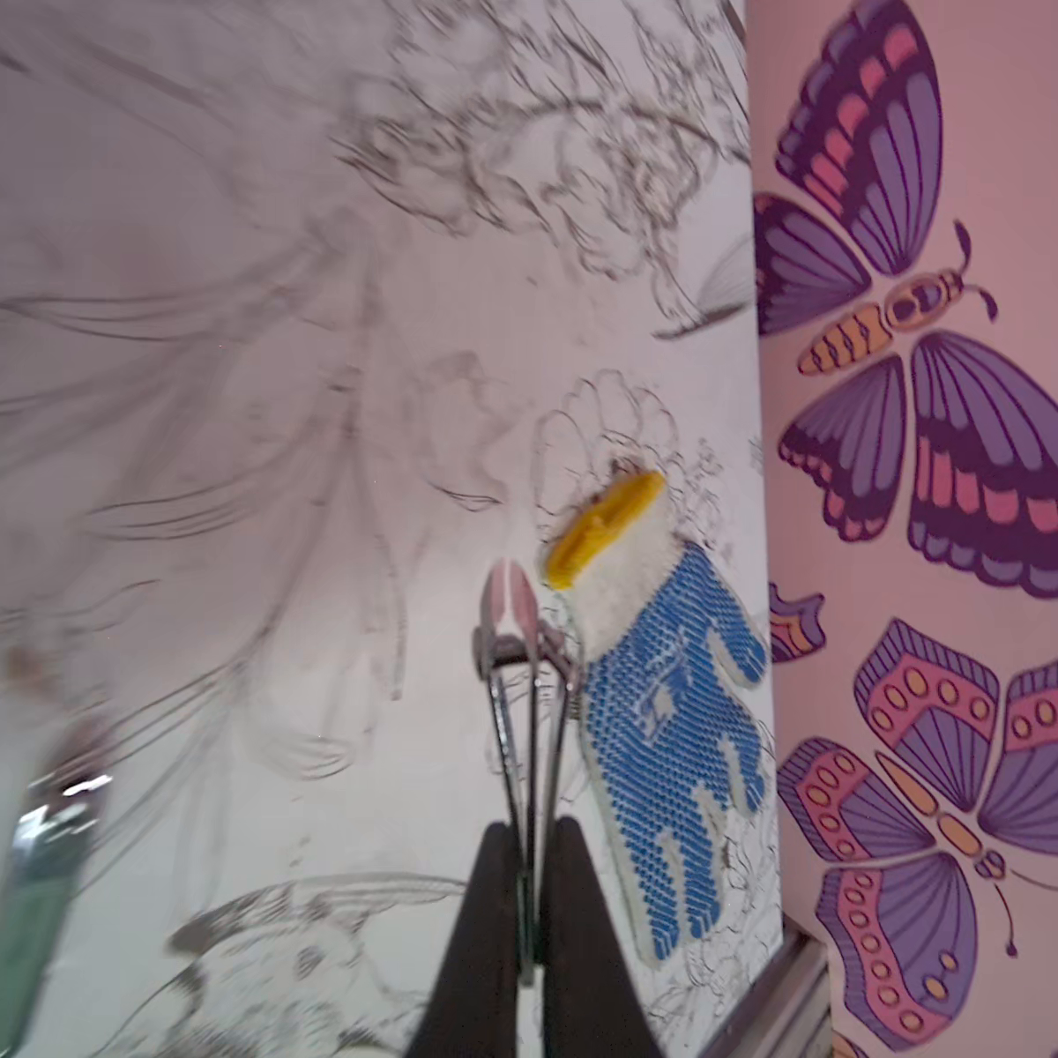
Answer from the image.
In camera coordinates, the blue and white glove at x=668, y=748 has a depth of 27.6 cm.
